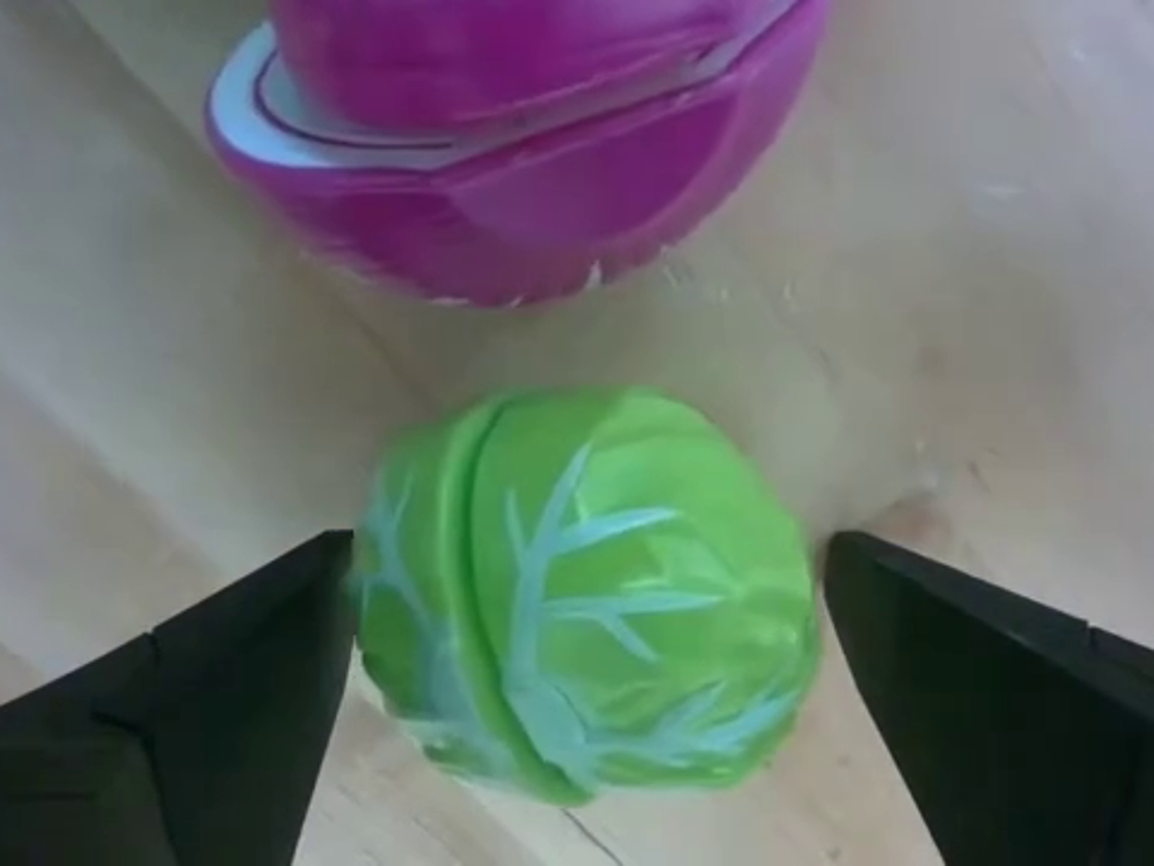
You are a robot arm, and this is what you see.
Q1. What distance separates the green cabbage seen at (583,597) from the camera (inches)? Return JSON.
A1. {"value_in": 3.0}

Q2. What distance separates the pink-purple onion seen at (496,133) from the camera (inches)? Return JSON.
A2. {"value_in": 2.2}

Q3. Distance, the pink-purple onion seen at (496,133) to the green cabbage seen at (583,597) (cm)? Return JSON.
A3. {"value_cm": 4.3}

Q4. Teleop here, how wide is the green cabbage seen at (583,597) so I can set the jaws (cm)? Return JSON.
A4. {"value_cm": 5.1}

